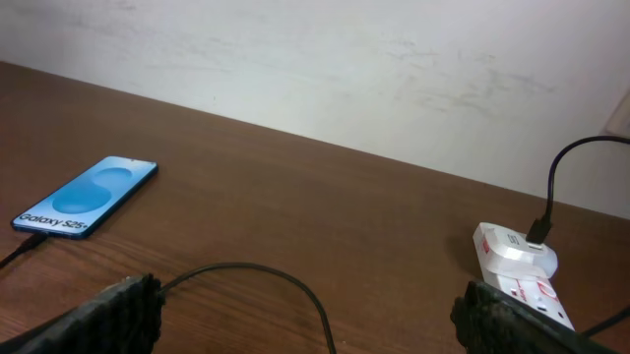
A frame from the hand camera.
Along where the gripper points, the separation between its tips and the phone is 219 millimeters.
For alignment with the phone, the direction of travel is left.
